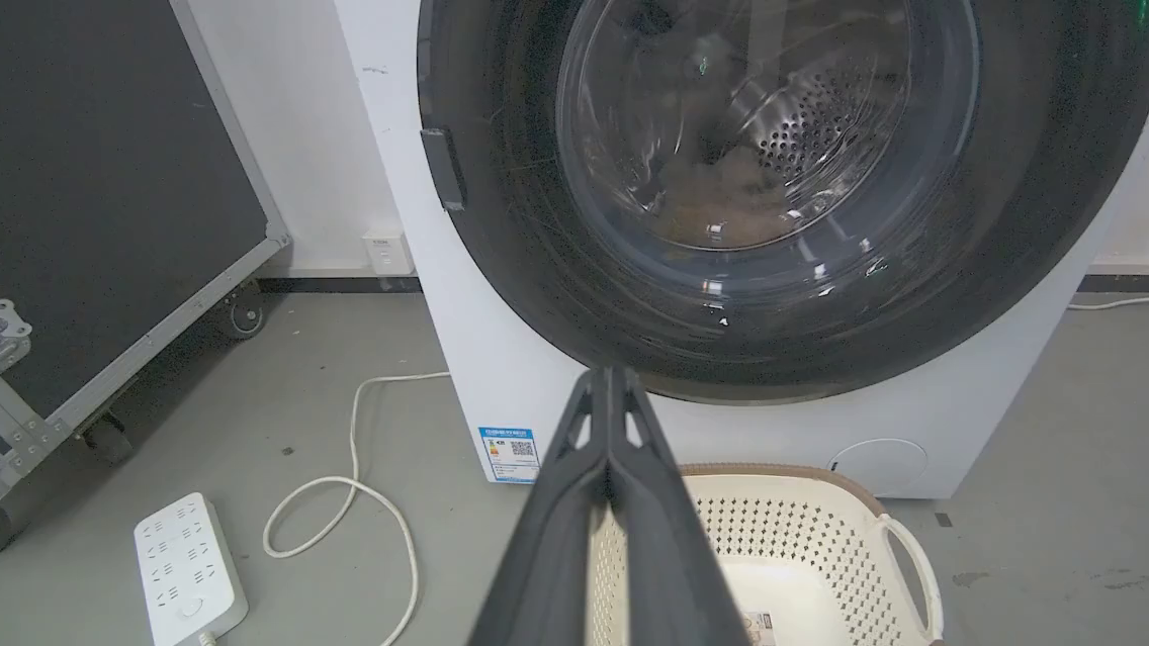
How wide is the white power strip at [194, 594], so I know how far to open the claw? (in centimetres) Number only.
11.1
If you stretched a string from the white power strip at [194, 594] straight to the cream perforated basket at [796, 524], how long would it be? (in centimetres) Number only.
73.2
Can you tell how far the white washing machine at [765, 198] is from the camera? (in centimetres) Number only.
43.2
